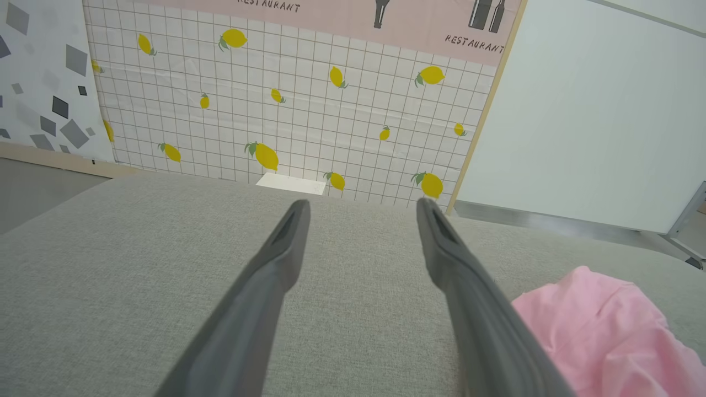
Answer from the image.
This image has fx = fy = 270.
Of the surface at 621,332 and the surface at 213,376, the surface at 621,332 is lower.
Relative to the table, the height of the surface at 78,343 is 0.0 inches.
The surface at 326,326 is 0.0 inches above the table.
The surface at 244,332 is 6.0 inches above the table.
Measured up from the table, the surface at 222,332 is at 6.1 inches.
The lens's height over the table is 8.4 inches.
